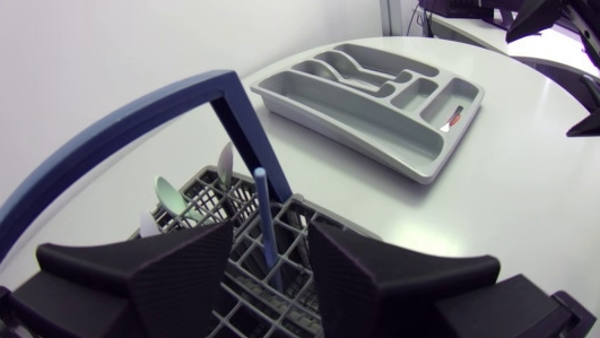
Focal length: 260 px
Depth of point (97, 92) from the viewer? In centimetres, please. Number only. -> 39.6
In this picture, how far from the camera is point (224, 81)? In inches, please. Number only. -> 3.7
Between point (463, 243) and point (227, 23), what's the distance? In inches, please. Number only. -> 26.5
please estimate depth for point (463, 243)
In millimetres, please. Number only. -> 222
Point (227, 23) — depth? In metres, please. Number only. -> 0.566
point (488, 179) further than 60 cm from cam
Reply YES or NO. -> NO.
